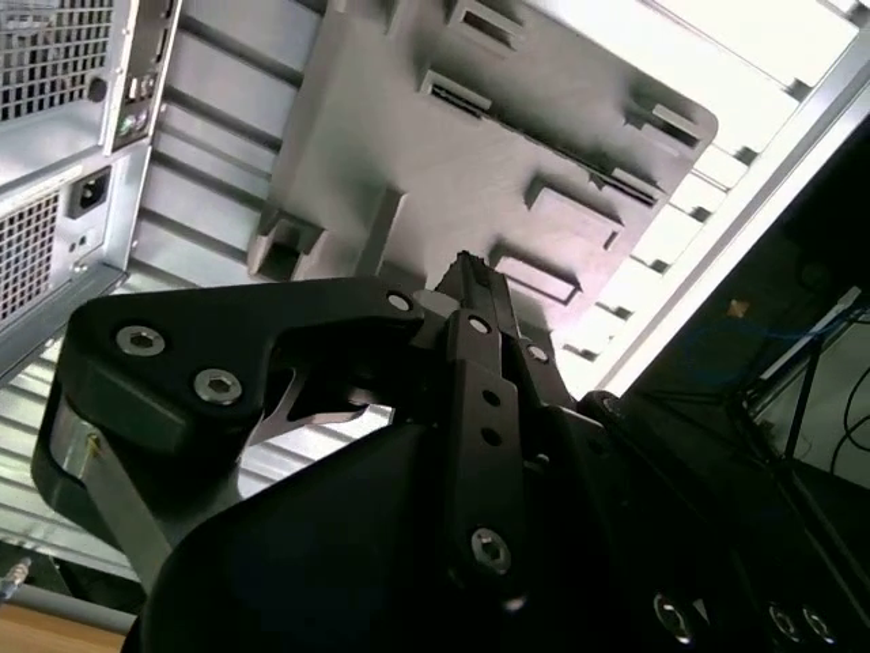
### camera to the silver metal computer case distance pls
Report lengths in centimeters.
22.1

